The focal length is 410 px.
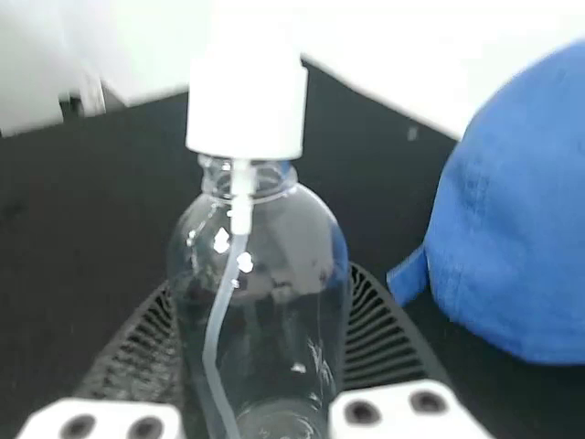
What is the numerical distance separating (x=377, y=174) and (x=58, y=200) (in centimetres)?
22.3

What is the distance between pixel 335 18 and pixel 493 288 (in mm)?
332

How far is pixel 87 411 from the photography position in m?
0.075

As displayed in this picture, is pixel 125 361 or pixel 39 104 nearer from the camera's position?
pixel 125 361

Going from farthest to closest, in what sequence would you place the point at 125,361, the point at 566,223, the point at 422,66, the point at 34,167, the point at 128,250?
1. the point at 422,66
2. the point at 34,167
3. the point at 128,250
4. the point at 566,223
5. the point at 125,361

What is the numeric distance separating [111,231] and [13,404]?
112mm

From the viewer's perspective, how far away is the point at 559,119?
17.1 cm

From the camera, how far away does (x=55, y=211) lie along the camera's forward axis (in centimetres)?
27.2

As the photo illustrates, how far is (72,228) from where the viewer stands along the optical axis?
0.262m

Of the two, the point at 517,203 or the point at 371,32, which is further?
the point at 371,32

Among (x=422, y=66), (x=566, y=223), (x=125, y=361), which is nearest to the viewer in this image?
(x=125, y=361)

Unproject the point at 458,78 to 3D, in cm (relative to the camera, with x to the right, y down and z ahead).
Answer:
(14.2, -11.4, 34.6)

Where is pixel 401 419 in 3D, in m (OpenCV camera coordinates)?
(0.021, 0.037, 0.075)

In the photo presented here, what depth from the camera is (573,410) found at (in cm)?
17.2

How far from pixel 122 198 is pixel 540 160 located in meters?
0.244

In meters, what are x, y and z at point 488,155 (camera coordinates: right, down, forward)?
(0.093, -0.027, 0.192)

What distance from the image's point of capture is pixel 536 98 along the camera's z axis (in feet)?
0.600

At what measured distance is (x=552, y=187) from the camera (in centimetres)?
16.8

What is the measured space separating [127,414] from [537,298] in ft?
0.549

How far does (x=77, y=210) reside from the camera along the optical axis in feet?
0.898

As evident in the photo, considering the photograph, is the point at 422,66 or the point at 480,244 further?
the point at 422,66

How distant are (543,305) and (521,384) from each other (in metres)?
0.037

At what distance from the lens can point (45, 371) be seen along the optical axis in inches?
7.44
